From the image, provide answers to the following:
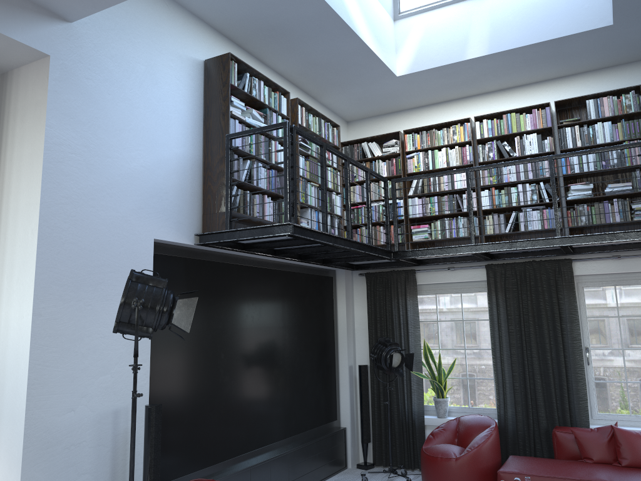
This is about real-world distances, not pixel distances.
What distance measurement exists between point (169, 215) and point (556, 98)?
471 cm

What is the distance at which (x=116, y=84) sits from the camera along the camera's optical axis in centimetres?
413

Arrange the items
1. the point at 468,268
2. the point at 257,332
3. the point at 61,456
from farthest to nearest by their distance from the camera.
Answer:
the point at 468,268 → the point at 257,332 → the point at 61,456

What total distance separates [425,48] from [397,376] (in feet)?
12.3

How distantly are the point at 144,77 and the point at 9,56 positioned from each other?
99 cm

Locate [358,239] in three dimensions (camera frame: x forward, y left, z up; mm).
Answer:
(7192, -499, -276)

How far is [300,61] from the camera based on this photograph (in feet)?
19.7

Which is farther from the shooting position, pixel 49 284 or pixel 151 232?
pixel 151 232

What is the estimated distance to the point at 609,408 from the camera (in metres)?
5.94

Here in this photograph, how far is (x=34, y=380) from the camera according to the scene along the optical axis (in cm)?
331

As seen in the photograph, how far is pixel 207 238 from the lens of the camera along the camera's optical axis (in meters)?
4.67

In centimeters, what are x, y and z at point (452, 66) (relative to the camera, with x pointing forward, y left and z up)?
(620, -147, 169)

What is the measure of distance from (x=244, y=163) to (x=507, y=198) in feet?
10.3

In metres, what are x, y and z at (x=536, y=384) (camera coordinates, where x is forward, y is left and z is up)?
(6.05, -2.35, -1.82)

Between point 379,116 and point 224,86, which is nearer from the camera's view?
point 224,86

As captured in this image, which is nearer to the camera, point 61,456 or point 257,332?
point 61,456

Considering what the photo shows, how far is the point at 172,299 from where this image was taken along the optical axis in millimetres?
3276

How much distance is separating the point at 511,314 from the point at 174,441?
3882 millimetres

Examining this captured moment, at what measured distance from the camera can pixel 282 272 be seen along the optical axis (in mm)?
6105

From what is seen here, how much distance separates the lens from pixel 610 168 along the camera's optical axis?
5913 millimetres

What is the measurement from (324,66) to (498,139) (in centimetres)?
226

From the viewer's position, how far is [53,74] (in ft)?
12.0

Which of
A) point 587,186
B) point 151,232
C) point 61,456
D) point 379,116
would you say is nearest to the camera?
point 61,456
